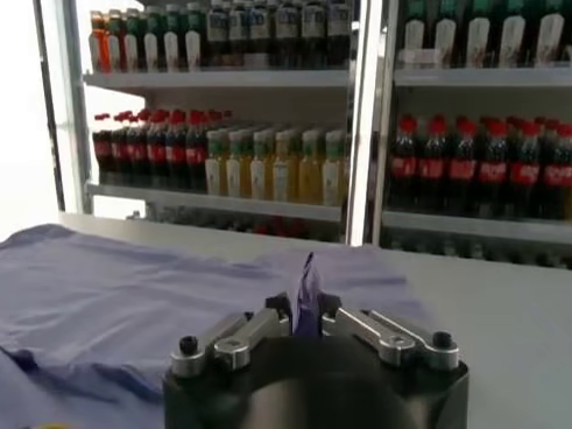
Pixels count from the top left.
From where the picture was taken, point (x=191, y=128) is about 1173 mm away.
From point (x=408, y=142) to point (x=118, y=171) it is 928 mm.
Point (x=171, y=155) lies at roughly 1200 mm from the camera.
